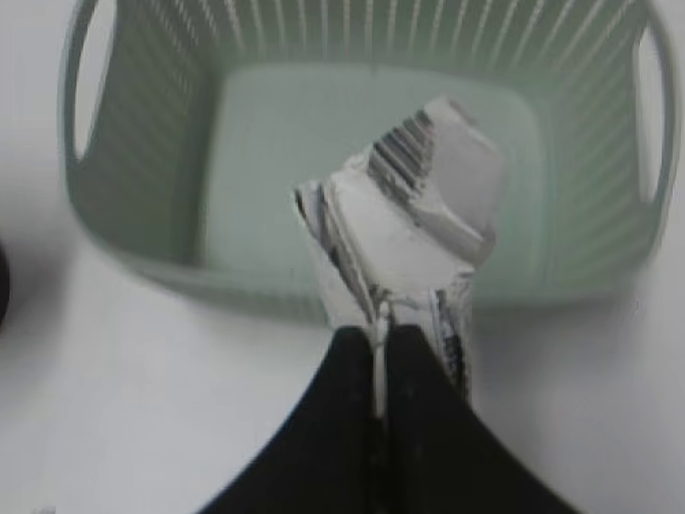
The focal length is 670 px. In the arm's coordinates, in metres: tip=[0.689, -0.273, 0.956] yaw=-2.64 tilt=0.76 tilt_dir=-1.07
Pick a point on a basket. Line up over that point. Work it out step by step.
Basket: pixel (267, 56)
Where the gripper would land: (375, 437)
Error right in the picture ≈ -0.050 m
Error up in the picture ≈ 0.177 m
Picture right, in the arm's axes = (cos(yaw), sin(yaw)) = (cos(-2.64), sin(-2.64)) = (-0.877, -0.481)
Picture up, in the arm's axes = (-sin(yaw), cos(yaw)) = (0.481, -0.877)
Move = error right × picture right + error up × picture up = -0.050 × (-0.877, -0.481) + 0.177 × (0.481, -0.877) = (0.129, -0.131) m
New position = tip + move = (0.689, -0.273) + (0.129, -0.131) = (0.818, -0.404) m
Length of the move = √(0.129² + (-0.131)²) = 0.184 m
Lined up to begin with (within 0.02 m)? 0.184 ≥ 0.02, so no
